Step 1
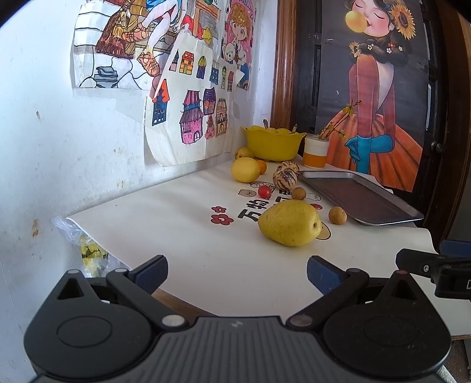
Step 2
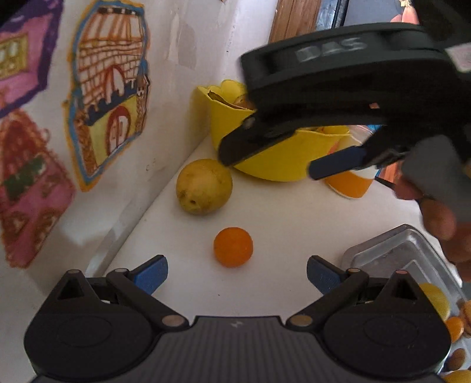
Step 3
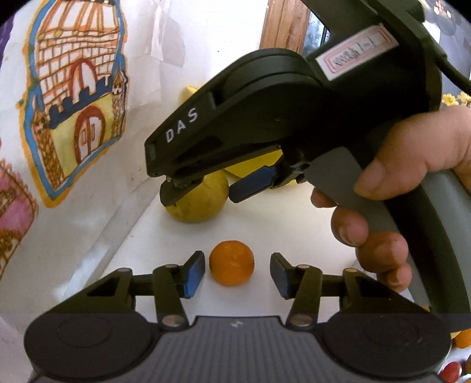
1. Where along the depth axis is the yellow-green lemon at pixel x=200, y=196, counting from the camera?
17 cm
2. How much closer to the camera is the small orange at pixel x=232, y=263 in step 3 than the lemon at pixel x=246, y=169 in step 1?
30 cm
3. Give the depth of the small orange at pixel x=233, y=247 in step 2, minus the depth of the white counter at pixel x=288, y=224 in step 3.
-5 cm
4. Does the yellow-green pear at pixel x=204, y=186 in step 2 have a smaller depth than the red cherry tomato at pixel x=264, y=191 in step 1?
Yes
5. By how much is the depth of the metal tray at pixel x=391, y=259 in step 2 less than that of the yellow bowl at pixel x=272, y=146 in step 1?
41 cm
